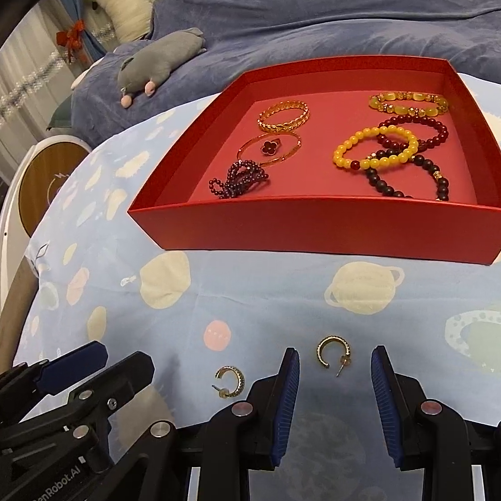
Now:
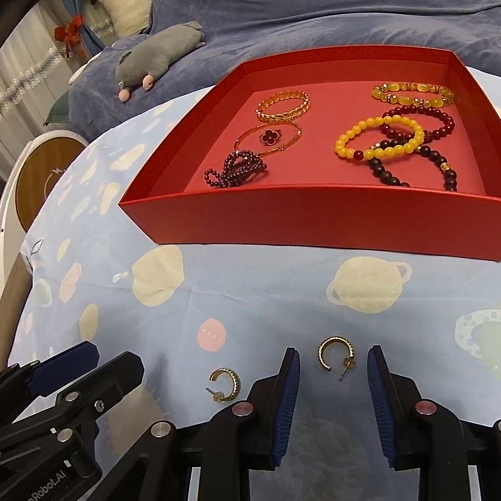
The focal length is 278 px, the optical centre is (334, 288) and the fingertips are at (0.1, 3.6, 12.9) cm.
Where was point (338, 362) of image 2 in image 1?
[335, 360]
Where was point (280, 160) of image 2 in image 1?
[281, 170]
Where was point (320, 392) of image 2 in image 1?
[318, 388]
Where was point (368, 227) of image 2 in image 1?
[364, 234]
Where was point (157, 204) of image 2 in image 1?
[164, 212]
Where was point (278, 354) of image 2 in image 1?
[278, 353]
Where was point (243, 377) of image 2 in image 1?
[247, 375]
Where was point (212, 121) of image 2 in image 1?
[215, 131]
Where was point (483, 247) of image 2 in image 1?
[472, 252]
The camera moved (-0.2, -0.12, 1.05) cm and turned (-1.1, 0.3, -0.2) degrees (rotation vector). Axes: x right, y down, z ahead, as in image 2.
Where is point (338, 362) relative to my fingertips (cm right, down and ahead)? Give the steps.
Same point in image 1: (335, 360)
Lens distortion: small
Corrected for the turn = (335, 360) rotated by (1.1, -0.3, 0.2) degrees = (333, 354)
Shift in y = 354 - 362 = -8 px, too small to triangulate
Depth by eye ≈ 13.0 cm
Right of the camera = (x - centre x) × depth / focal length = (338 - 334) × 13.0 / 278 = 0.2 cm
Down from the camera = (y - centre y) × depth / focal length = (362 - 288) × 13.0 / 278 = 3.5 cm
From the fingertips = (right, down, depth) - fingertips = (0.2, 3.5, 13.0) - (0.1, 3.6, 12.9) = (0.1, -0.1, 0.1) cm
Between the fingers? yes
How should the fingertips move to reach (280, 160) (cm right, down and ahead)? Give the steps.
Same point in image 1: (281, 170)
Lens distortion: too large to triangulate
Depth by eye ≈ 19.9 cm
Right of the camera ≈ -4.2 cm
Down from the camera ≈ -10.1 cm
From the fingertips = (right, down, depth) - fingertips = (-4.2, -10.1, 19.9) - (0.1, 3.6, 12.9) = (-4.3, -13.7, 7.0) cm
Between the fingers? no
